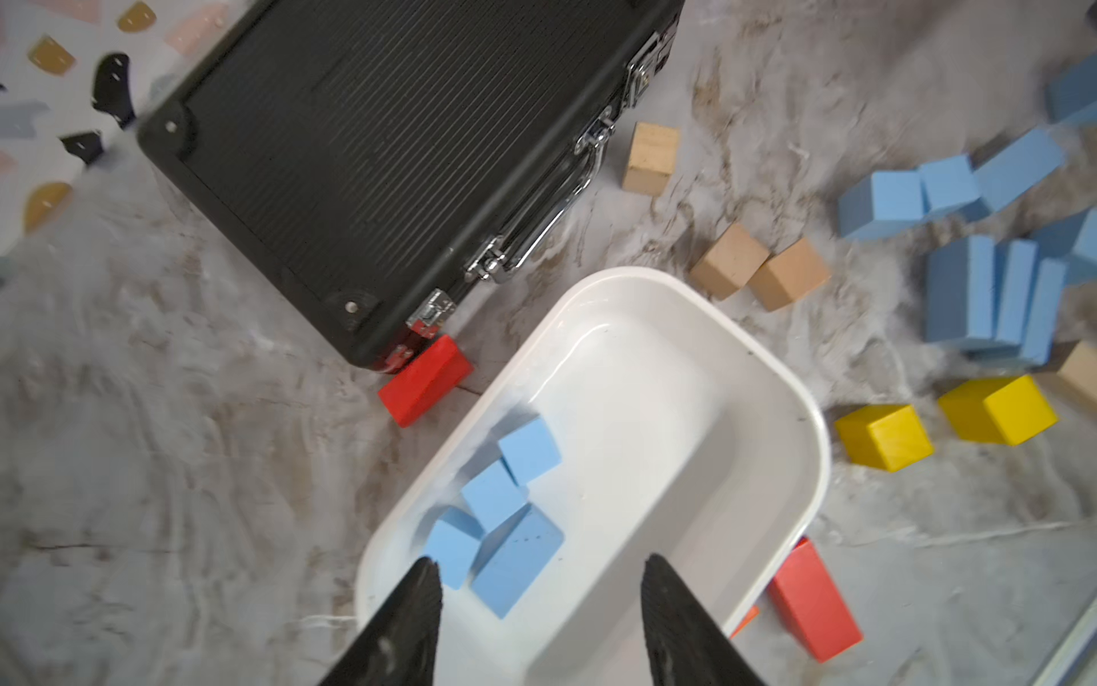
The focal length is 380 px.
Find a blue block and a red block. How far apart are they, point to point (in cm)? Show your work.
Blue block: pixel (531, 544), depth ≈ 23.9 cm
Red block: pixel (440, 367), depth ≈ 25.5 cm
Gap in the image plane ≈ 11.9 cm
Depth gap = 25.5 - 23.9 = 1.6 cm
Straight-line distance = √(gap in the image plane² + depth gap²) = √(11.9² + 1.6²) = 12.0 cm
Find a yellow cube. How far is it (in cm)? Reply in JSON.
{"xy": [885, 439], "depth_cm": 22.6}
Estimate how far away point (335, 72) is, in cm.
23.1
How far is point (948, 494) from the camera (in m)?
0.250
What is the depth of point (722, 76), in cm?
28.7
